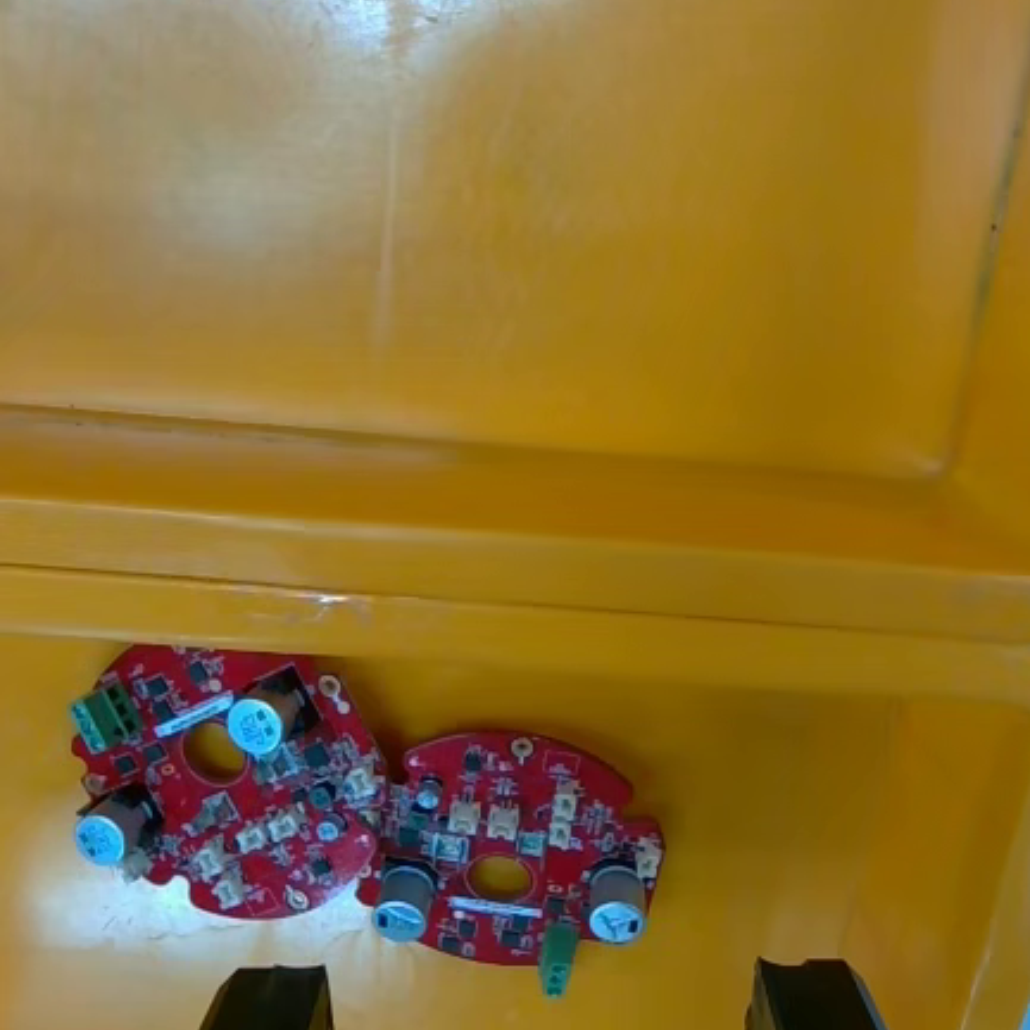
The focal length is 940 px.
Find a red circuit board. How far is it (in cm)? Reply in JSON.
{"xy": [308, 821], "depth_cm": 26.7}
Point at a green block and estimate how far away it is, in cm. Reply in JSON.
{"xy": [557, 952], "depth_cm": 28.4}
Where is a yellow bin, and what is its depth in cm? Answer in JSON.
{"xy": [714, 315], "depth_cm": 24.0}
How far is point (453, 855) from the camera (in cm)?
27.7
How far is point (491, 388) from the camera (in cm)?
24.4
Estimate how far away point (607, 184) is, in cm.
23.0
